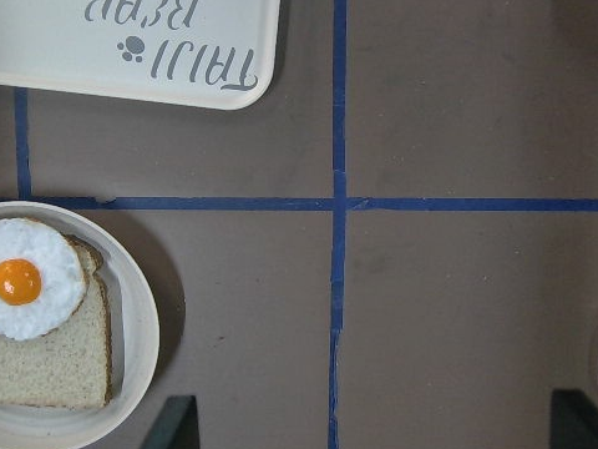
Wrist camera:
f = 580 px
**Any idea how far the spot at column 300, row 428 is from the spot at column 104, row 1? Answer in cm. No need to be exact.**
37

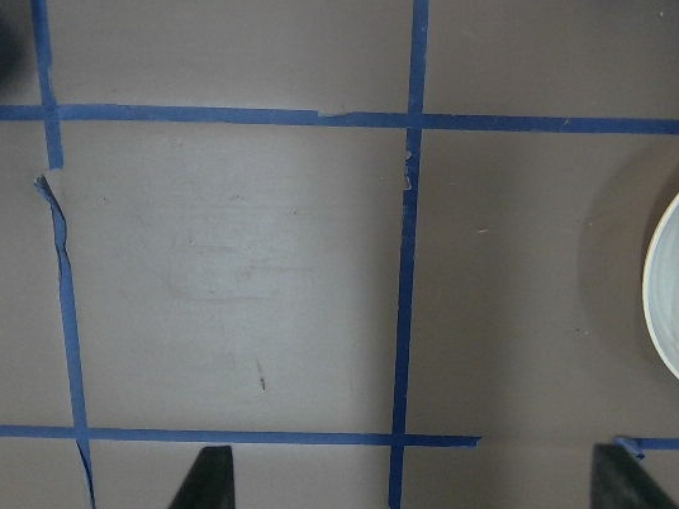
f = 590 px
**Any idea how far the spot at column 218, row 465 is from the spot at column 188, row 408? Answer in cm. No need to be exact.**
33

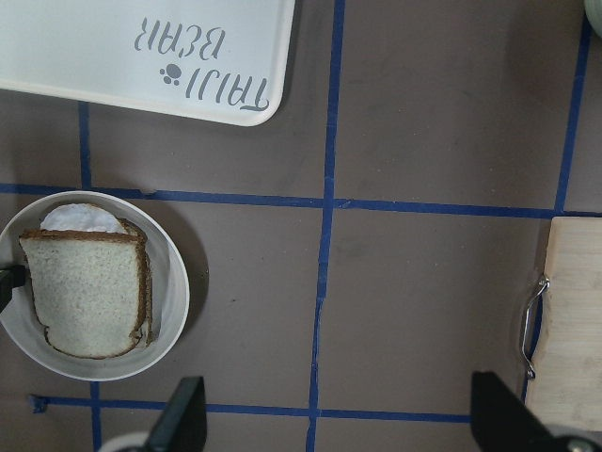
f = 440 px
**Any idea how far the spot at column 198, row 361 is from the spot at column 129, row 40? Answer in cm. No need to be exact.**
33

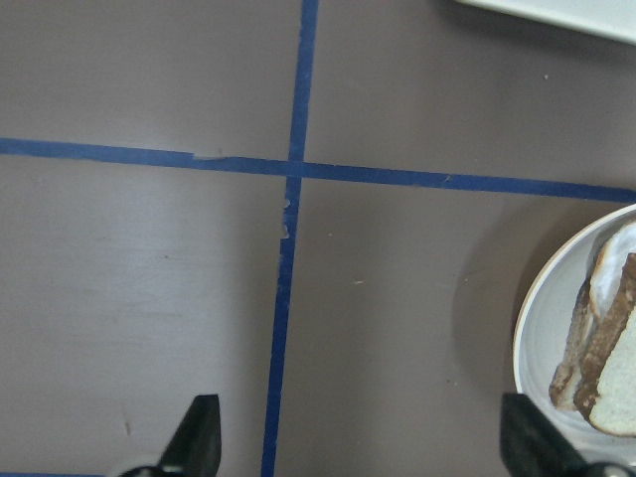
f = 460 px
**Any idea how far the spot at column 579, row 139 is from the spot at column 465, row 168? Answer in cm. No need to be exact.**
8

